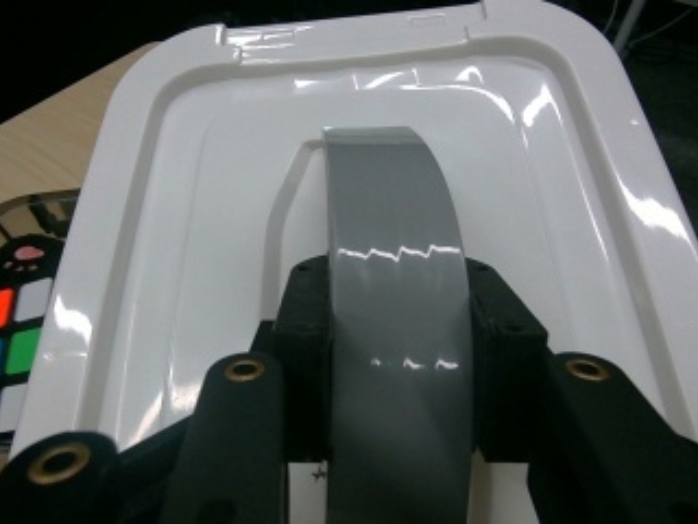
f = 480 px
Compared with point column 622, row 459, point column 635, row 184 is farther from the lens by 69 millimeters.
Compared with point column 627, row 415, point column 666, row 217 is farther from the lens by 54 millimeters.
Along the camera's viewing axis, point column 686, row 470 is 51 millimeters out.
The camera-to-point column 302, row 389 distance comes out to 74 millimeters.
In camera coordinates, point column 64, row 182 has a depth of 451 millimeters.
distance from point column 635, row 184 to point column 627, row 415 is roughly 82 millimeters
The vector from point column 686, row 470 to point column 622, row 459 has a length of 6 millimeters.
